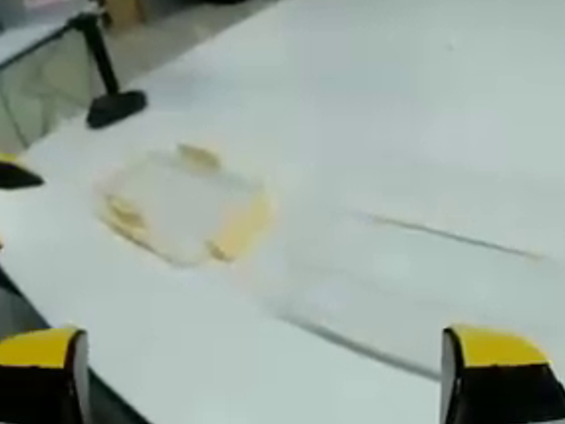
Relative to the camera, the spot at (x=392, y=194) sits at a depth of 34.6 cm.
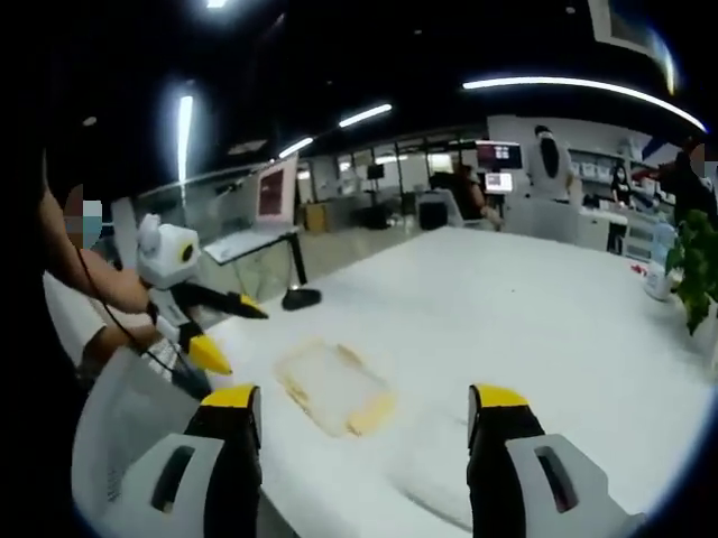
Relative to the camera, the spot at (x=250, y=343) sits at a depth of 42.0 cm.
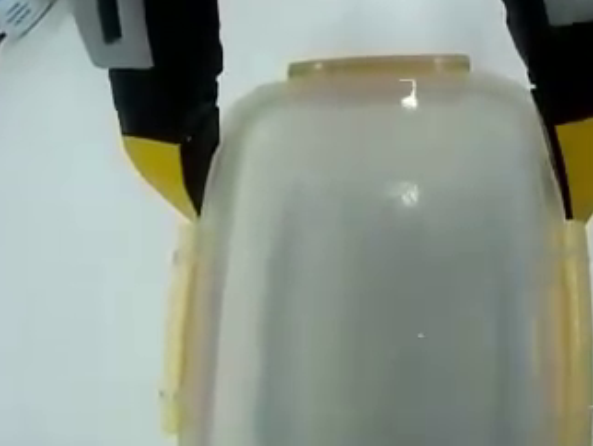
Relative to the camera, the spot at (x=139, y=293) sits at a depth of 20.7 cm.
